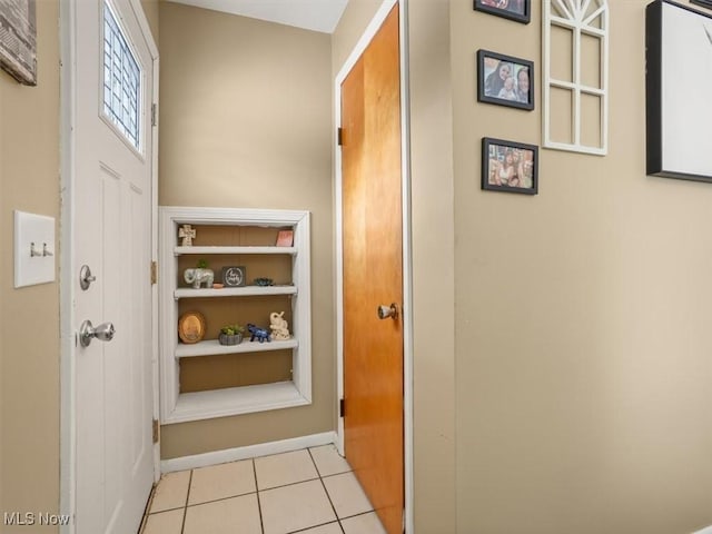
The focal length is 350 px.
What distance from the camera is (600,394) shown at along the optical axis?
1185 mm

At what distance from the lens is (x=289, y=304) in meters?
2.23

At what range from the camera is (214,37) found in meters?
1.95

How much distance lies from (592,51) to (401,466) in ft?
5.36

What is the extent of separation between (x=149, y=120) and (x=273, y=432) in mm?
1796

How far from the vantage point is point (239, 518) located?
154 cm

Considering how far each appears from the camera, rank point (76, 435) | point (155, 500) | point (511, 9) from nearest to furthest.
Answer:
point (76, 435)
point (511, 9)
point (155, 500)

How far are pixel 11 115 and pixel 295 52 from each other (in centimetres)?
179

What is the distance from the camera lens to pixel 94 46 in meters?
1.02

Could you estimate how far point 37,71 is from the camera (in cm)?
72

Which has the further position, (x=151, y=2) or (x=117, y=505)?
(x=151, y=2)

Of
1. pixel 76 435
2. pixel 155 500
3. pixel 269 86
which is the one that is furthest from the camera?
pixel 269 86

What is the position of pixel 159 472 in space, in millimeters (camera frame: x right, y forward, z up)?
(-1015, 1793, -1061)

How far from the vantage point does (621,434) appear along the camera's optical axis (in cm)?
122

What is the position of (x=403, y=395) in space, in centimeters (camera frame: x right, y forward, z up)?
(18, 134, -50)

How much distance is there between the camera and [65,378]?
2.72ft

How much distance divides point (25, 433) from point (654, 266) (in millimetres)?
1863

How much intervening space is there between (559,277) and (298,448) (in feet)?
5.71

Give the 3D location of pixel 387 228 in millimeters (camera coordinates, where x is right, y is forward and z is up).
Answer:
(129, 1417, 157)

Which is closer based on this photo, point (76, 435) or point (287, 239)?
point (76, 435)

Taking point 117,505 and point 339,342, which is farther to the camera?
point 339,342

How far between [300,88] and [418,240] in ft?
4.79

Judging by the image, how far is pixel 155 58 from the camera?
1.78m
